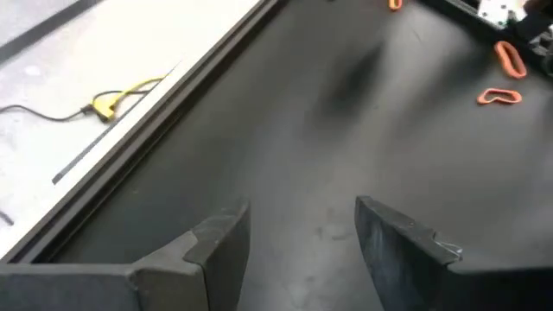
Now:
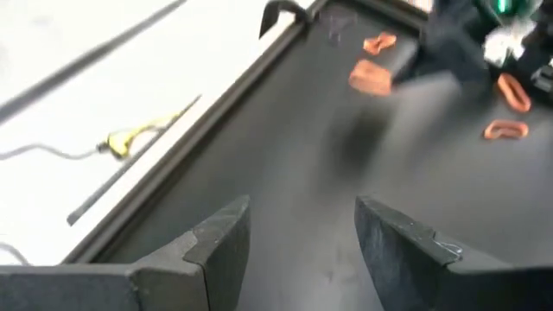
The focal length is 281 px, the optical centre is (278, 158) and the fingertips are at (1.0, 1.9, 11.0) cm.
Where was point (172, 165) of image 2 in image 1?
[150, 131]
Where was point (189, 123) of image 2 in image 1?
[167, 88]
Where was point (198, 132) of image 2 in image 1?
[177, 97]
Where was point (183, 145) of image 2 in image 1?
[161, 111]
